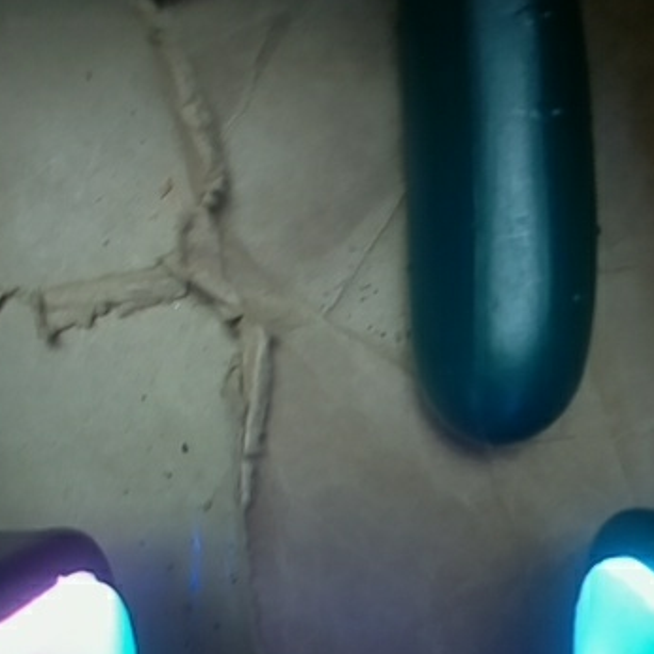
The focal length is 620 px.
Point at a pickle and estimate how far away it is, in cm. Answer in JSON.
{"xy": [496, 172], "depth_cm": 8.0}
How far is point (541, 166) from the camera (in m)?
0.080
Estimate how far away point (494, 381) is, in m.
0.082
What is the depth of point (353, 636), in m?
0.089
